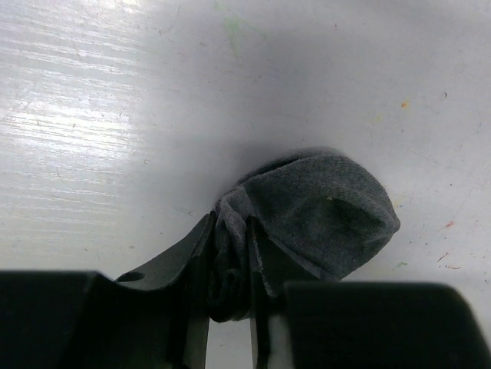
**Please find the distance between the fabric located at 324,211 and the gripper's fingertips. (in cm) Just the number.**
4.9

